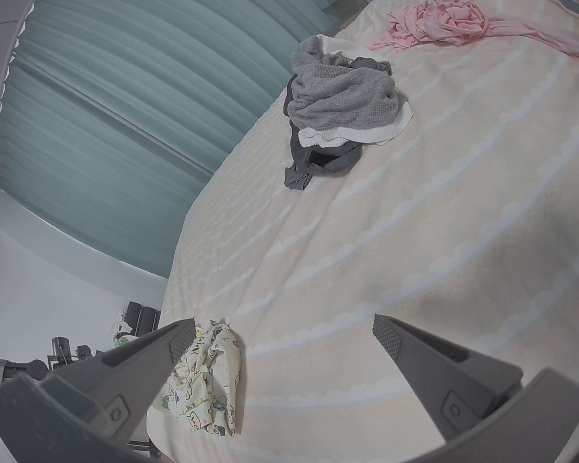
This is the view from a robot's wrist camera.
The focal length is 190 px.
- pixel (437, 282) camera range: 14 cm
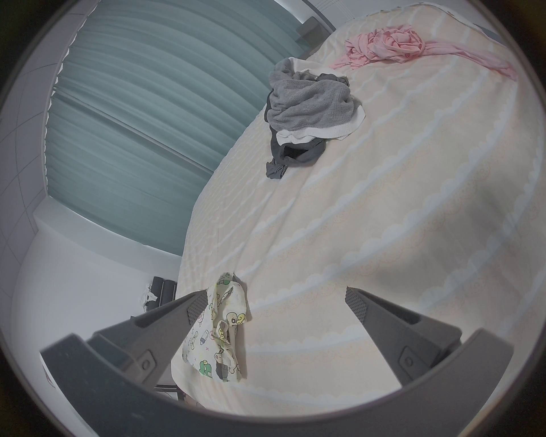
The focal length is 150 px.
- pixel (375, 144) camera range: 18 cm
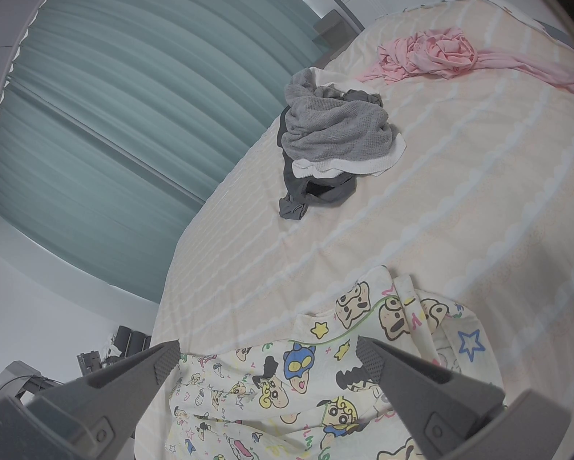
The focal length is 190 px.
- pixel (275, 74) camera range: 113 cm
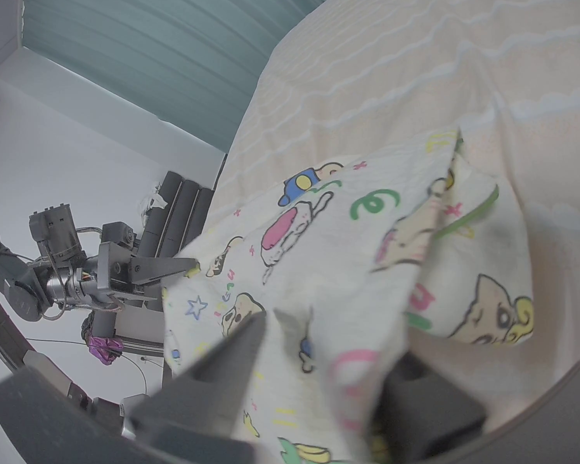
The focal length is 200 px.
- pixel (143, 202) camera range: 157 cm
